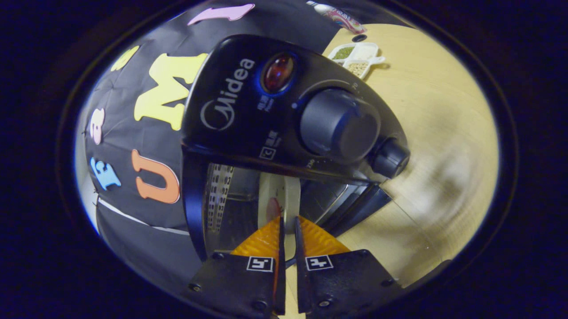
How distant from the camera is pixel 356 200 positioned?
0.149m

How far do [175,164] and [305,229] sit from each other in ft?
1.951

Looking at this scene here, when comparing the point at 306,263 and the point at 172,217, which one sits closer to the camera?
the point at 306,263

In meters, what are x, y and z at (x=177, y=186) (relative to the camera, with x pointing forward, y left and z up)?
(0.536, 0.524, -0.133)

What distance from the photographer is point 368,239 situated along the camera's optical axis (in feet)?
0.464

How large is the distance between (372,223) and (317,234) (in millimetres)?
107

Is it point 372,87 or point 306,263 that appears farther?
point 372,87

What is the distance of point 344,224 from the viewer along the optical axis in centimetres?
16.0

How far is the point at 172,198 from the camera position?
21.60 inches

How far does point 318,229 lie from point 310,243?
0.023 m

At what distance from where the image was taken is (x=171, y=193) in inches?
20.99

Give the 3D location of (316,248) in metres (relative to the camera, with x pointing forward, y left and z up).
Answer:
(0.078, -0.022, -0.067)

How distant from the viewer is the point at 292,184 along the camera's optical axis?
12.7 cm

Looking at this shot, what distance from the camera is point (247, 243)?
0.085m

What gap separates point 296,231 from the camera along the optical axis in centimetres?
10.5

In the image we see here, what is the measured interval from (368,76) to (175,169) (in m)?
0.730

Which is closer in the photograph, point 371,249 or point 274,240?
point 274,240
